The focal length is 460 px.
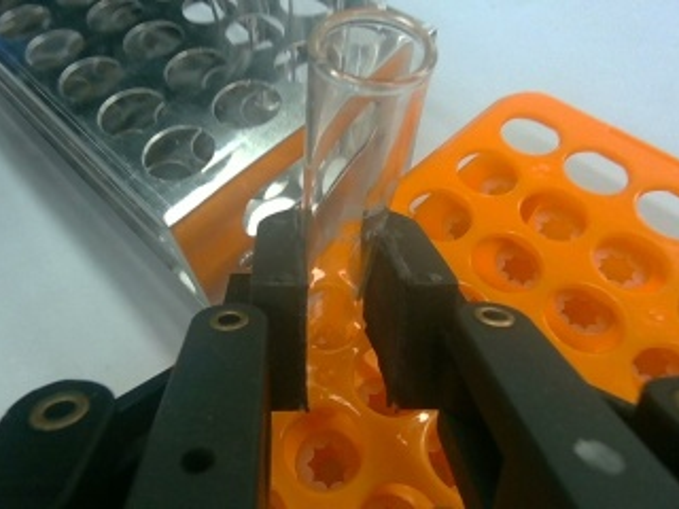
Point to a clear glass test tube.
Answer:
(363, 128)

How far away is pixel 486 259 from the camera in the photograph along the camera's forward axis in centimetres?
12.9

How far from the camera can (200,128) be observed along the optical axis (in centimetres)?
12.1

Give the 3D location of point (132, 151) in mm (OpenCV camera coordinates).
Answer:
(-55, -27, 117)

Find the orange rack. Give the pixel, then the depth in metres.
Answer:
(595, 266), 0.125 metres

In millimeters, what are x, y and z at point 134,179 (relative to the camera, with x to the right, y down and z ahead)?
(-52, -19, 113)

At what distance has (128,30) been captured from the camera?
0.145m

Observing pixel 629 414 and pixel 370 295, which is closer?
pixel 629 414

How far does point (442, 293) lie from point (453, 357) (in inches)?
0.41

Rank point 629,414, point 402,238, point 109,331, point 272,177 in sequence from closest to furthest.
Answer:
point 629,414 → point 402,238 → point 272,177 → point 109,331

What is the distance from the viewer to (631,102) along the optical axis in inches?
8.92

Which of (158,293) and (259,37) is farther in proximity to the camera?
(158,293)

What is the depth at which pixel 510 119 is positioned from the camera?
0.515ft

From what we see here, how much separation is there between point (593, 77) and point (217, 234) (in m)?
0.211

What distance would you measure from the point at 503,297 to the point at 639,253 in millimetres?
40

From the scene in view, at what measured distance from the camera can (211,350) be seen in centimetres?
6.6

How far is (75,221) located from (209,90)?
4.30 inches

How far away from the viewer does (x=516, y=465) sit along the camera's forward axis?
2.18 inches

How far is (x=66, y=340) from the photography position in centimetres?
16.6
